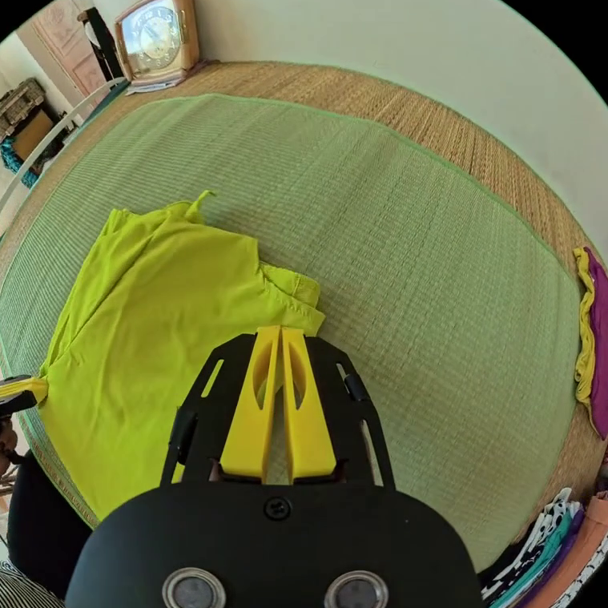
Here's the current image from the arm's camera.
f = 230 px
Which of these is closer to the viewer: the spot at <138, 473> or the spot at <381, 506>?

spot at <381, 506>

What is the distance between the camera and the spot at <300, 208>? Use millimetres.

249

Compare the spot at <346, 155> with the spot at <171, 269>: which one is closer to the camera?

spot at <171, 269>

What's the spatial distance between the spot at <130, 485> and the spot at <122, 445>? Use millimetres.

50

